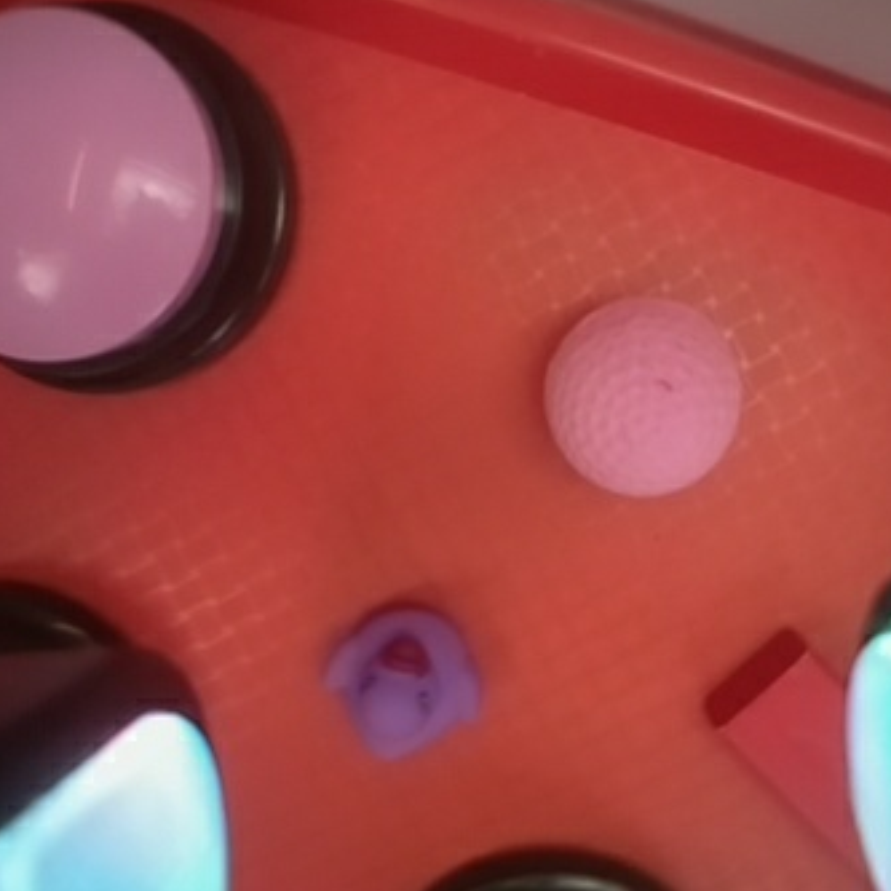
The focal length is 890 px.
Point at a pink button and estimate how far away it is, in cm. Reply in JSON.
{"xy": [54, 164], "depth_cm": 16.9}
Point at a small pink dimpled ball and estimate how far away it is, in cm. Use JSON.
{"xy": [643, 383], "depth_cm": 17.6}
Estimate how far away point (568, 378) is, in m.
0.176
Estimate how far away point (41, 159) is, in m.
0.168
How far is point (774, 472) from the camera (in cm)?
21.2
